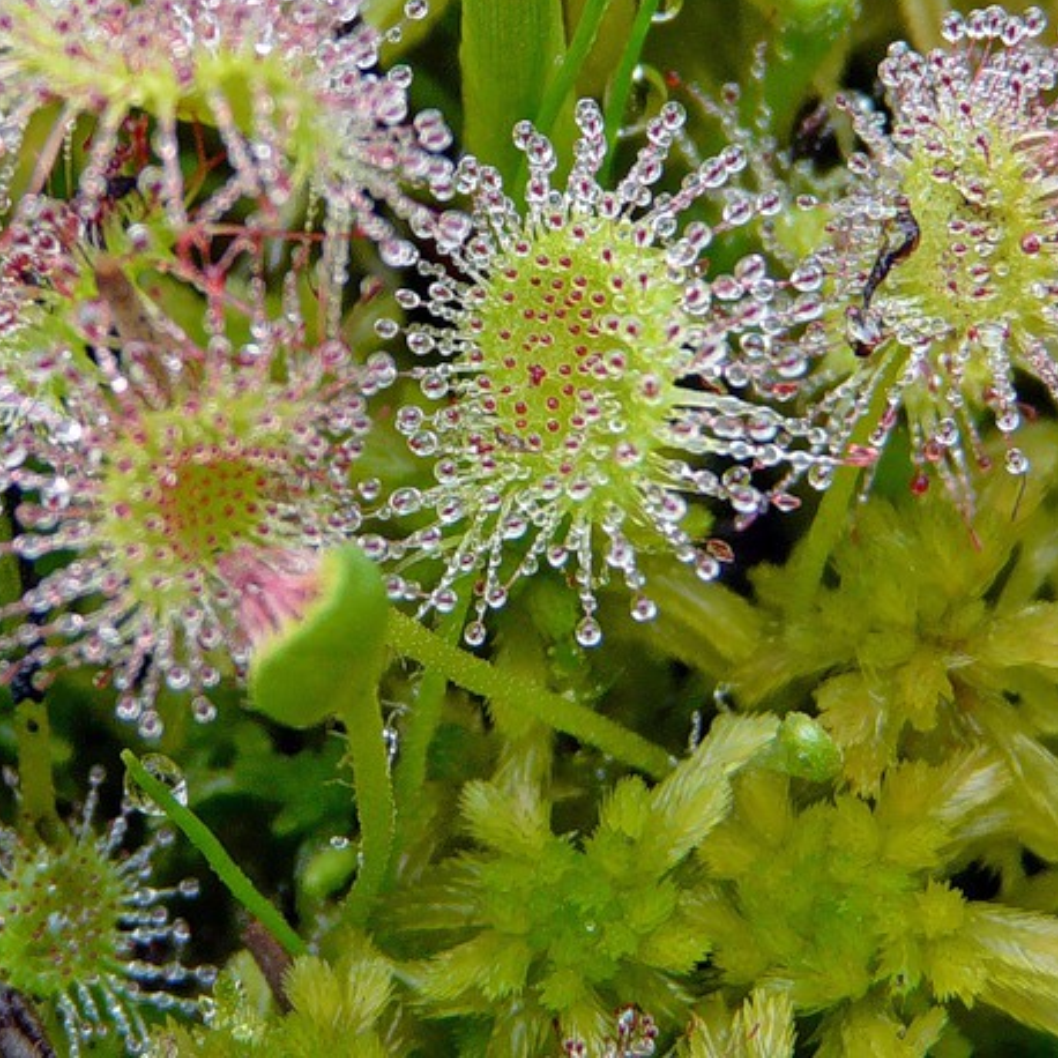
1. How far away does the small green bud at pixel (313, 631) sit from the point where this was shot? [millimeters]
77 millimeters.
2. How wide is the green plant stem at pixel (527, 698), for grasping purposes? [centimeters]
0.1 centimeters.
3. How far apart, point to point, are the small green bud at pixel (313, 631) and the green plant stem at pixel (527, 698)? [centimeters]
1.8 centimeters.
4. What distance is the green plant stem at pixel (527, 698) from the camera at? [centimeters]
9.3 centimeters.
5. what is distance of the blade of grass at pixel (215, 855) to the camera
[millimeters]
91 millimeters.
